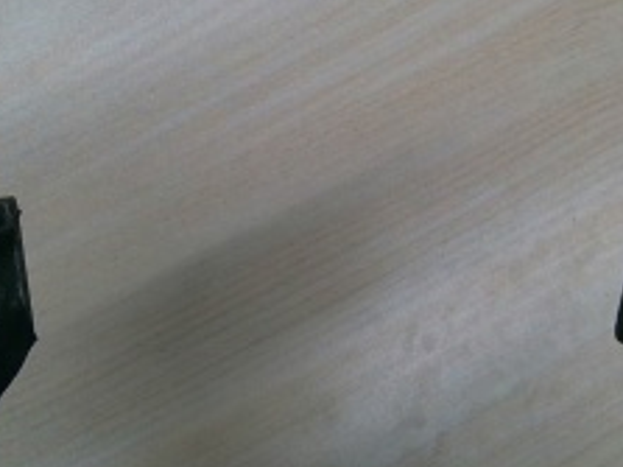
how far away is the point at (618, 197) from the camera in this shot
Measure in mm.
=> 160
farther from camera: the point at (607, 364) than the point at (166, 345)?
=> yes
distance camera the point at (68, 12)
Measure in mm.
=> 132
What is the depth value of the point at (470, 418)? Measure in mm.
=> 149
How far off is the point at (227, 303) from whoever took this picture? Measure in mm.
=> 138
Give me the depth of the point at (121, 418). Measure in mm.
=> 132
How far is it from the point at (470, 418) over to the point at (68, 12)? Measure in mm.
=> 133
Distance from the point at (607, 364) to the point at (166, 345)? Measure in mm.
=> 110
